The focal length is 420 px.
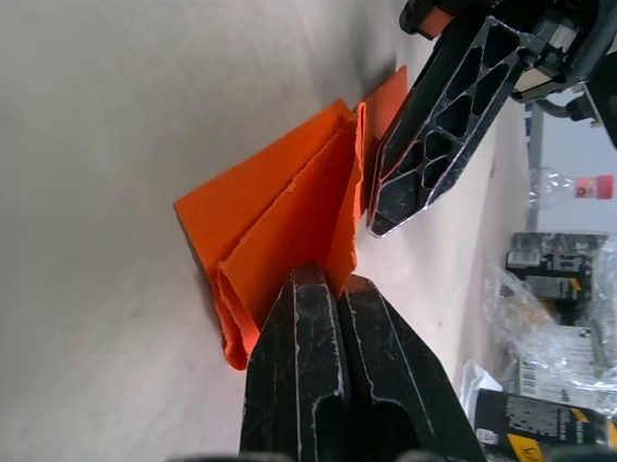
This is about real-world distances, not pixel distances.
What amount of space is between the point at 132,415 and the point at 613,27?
163 mm

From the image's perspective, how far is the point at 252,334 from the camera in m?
0.100

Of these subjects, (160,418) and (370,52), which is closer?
(160,418)

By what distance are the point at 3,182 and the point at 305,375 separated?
0.052 m

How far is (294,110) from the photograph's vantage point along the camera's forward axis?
12.2 cm

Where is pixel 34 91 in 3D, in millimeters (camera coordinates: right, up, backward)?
(-42, 22, -64)

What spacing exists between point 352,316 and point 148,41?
2.54 inches

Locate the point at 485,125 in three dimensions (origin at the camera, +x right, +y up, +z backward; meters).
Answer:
(0.056, 0.033, -0.135)

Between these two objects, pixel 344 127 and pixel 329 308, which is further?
pixel 344 127

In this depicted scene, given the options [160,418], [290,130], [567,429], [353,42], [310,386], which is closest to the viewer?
[310,386]

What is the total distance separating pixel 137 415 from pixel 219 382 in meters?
0.022

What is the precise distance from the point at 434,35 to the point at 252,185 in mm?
95

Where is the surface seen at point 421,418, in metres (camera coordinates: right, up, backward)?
(0.015, -0.025, -0.056)

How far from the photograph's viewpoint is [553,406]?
32.6 centimetres

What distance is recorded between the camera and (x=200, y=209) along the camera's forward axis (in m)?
0.091

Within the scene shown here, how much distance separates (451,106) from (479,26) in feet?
0.081

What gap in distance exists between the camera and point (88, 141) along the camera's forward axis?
2.79 inches

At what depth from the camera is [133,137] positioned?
7.8 centimetres

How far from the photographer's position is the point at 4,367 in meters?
0.062

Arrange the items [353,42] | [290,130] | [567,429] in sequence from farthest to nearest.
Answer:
[567,429]
[353,42]
[290,130]

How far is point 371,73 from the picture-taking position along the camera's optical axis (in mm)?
166

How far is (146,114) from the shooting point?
80 mm

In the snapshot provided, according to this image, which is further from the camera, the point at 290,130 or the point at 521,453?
the point at 521,453
